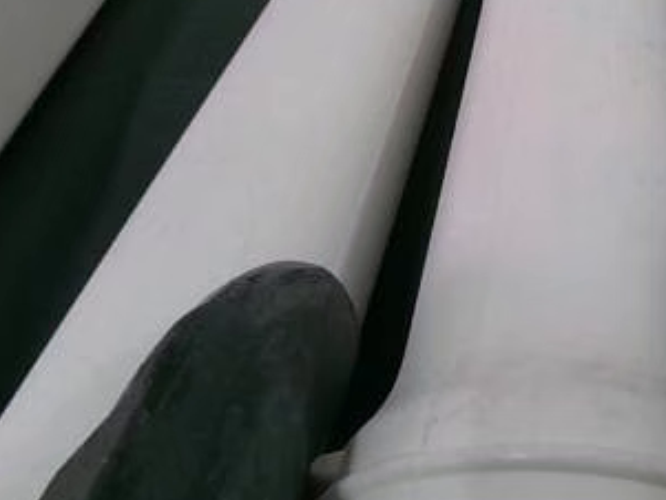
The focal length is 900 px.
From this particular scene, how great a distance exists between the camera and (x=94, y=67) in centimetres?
20.0

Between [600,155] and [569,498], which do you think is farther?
[600,155]

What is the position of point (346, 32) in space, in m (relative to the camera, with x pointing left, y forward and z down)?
(-0.002, 0.147, -0.036)

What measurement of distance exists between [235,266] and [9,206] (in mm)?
75

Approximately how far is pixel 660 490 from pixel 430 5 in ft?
0.351

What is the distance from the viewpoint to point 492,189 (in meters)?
0.112

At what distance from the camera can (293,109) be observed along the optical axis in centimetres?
13.5

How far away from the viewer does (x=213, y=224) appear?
0.393 ft

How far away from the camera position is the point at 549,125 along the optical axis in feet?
0.380

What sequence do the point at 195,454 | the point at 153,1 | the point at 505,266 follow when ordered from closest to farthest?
the point at 195,454
the point at 505,266
the point at 153,1

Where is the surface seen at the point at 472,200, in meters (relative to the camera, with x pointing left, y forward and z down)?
(-0.018, 0.113, -0.006)

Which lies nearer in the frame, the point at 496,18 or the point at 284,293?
the point at 284,293

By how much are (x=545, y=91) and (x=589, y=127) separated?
0.011 metres

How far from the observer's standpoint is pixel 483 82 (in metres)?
0.133

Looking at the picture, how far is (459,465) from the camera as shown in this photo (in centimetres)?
7.4

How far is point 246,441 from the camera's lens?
0.068 meters

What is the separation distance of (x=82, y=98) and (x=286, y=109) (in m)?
0.073

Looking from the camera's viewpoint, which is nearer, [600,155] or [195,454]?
[195,454]

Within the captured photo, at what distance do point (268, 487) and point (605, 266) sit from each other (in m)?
0.044

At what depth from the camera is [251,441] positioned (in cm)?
6.8

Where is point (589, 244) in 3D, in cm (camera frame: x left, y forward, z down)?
(-2.8, 9.7, -0.1)

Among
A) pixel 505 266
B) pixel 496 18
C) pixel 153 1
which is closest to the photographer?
pixel 505 266
